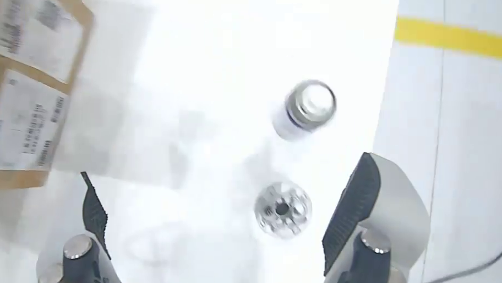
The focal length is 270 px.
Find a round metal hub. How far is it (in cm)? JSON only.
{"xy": [283, 206], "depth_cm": 27.4}
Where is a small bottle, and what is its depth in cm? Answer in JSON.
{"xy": [310, 105], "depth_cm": 22.1}
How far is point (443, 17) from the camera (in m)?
0.922
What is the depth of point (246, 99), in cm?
33.2
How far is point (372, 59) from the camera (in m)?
0.328
